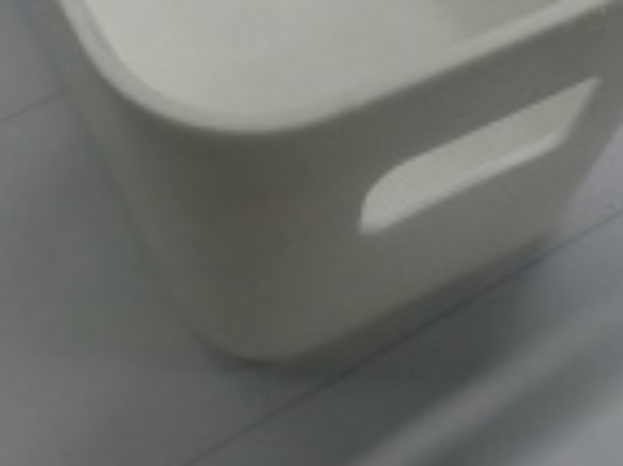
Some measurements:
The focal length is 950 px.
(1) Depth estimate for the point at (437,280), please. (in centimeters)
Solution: The point at (437,280) appears at a camera distance of 18.2 centimeters.
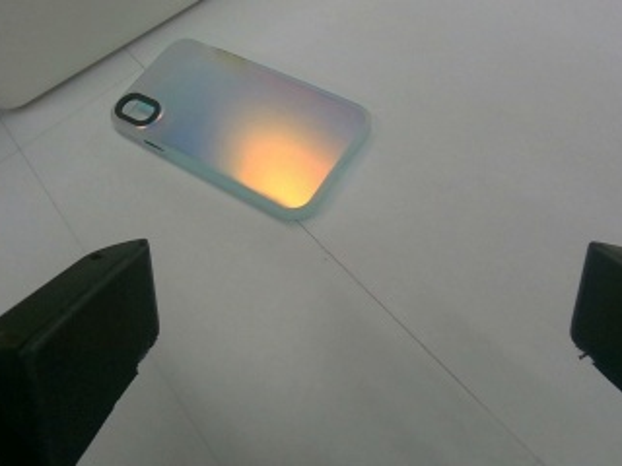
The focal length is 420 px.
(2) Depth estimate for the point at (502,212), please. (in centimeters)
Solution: The point at (502,212) appears at a camera distance of 19.5 centimeters.
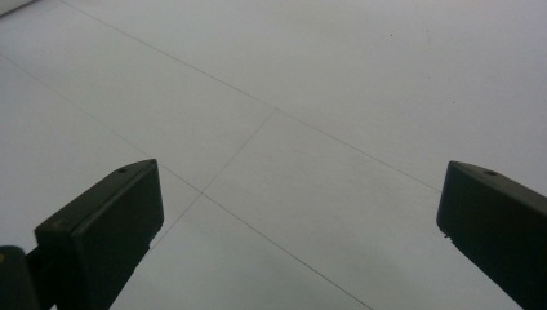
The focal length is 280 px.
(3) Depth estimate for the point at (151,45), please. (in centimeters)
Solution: The point at (151,45) appears at a camera distance of 28.4 centimeters.
